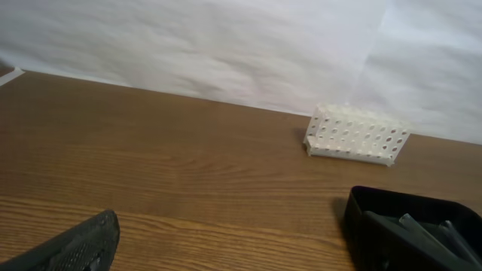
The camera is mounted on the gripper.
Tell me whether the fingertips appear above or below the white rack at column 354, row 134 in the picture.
Below.
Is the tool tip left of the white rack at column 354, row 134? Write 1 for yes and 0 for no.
1
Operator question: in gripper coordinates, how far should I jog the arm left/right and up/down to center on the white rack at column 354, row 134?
8.0 inches right, 5.2 inches down.
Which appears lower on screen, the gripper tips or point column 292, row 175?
The gripper tips.
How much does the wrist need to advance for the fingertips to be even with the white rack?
Approx. 14.3 inches.
